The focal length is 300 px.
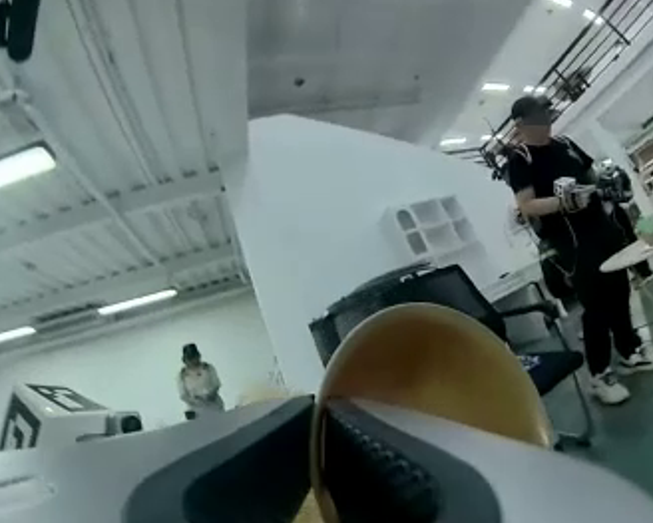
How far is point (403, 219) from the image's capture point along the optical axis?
10.414ft

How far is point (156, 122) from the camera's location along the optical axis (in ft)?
6.296

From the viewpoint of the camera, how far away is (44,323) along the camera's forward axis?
3.690 meters

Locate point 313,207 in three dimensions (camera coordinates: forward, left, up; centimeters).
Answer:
(311.0, 13.6, 56.3)

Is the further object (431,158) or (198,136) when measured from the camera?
(431,158)

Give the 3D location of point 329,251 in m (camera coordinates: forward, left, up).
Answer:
(2.962, -0.028, 0.098)

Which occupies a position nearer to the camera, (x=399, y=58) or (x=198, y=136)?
(x=198, y=136)

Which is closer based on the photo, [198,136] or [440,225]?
[198,136]

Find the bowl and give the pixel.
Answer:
(435, 362)

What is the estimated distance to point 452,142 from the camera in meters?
8.069

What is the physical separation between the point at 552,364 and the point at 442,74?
7.791 m

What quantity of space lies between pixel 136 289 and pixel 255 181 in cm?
291.1

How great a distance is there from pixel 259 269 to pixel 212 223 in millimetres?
1908

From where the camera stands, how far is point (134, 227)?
2973mm

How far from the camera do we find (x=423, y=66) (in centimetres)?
605.0

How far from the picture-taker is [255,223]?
7.056 ft

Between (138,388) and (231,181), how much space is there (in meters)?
4.244

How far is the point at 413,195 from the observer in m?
3.475
